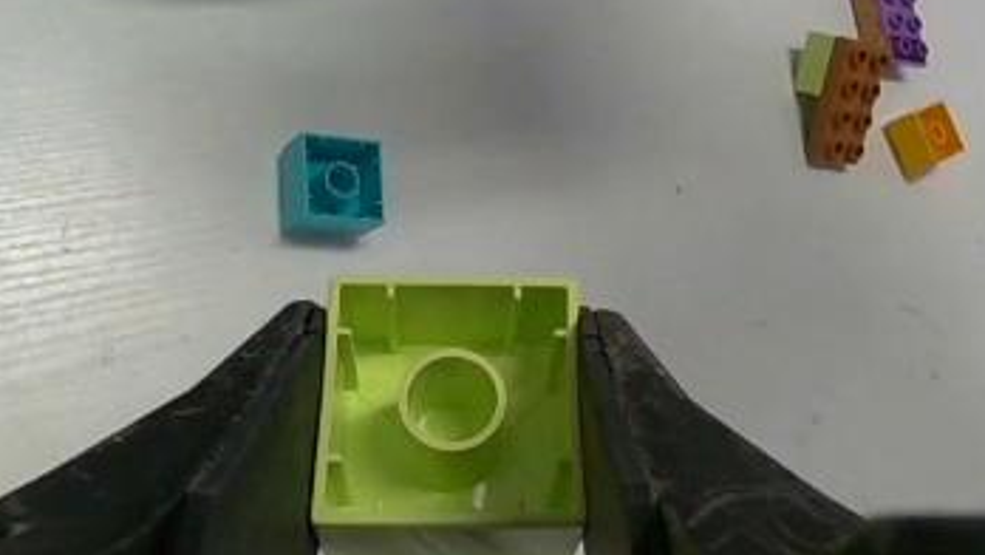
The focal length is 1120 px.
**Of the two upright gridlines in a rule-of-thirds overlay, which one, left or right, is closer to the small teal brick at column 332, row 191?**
left

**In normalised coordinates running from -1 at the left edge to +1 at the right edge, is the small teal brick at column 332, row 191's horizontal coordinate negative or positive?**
negative

